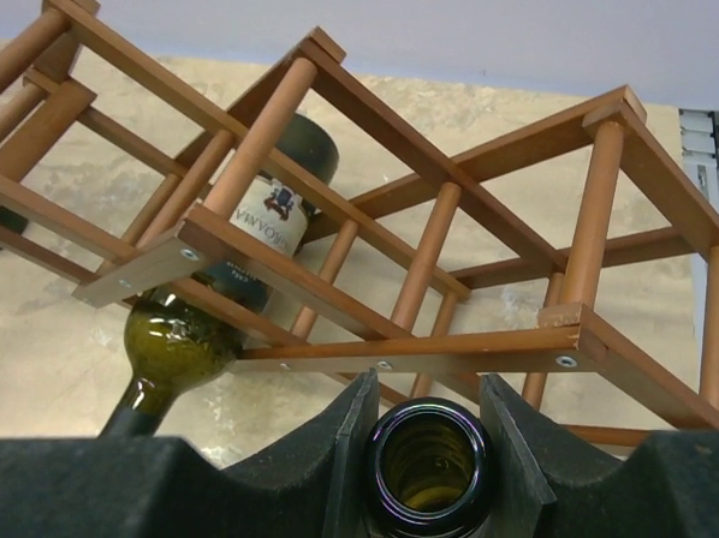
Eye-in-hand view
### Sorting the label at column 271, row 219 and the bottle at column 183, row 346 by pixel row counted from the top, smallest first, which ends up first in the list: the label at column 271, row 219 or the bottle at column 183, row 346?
the label

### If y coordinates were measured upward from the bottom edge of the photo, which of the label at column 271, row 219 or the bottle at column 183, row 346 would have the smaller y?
the bottle

